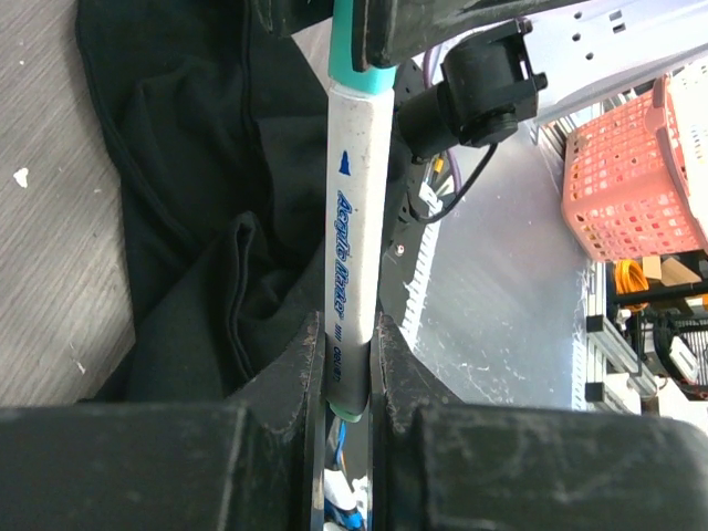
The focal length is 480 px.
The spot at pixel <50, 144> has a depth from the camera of 264 mm.
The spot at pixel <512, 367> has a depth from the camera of 565 mm.
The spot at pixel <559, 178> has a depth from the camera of 801 mm.
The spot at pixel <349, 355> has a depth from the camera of 104 mm.
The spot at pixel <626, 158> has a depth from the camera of 719 mm.
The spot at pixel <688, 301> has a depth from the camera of 3460 mm.
